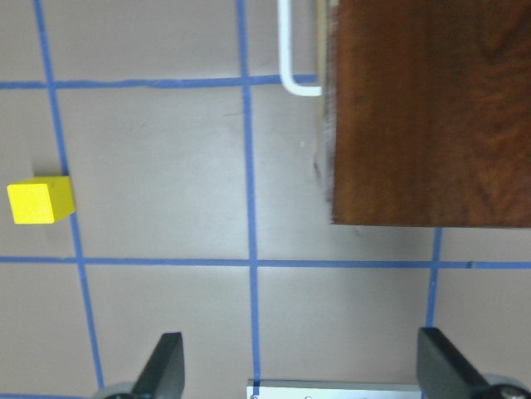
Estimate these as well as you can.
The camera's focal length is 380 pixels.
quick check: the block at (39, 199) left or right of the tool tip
left

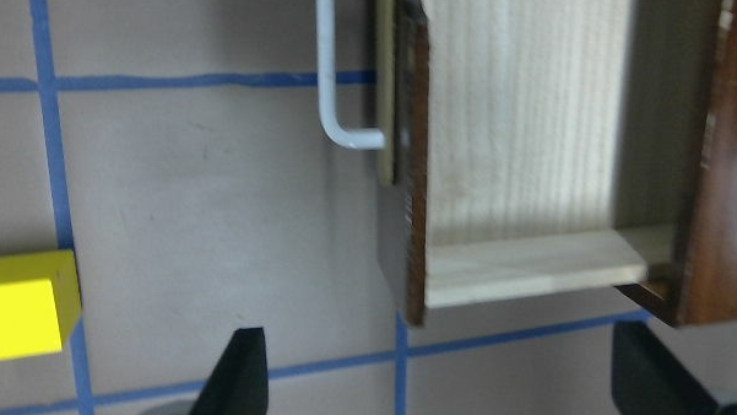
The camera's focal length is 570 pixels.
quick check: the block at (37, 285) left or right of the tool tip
left

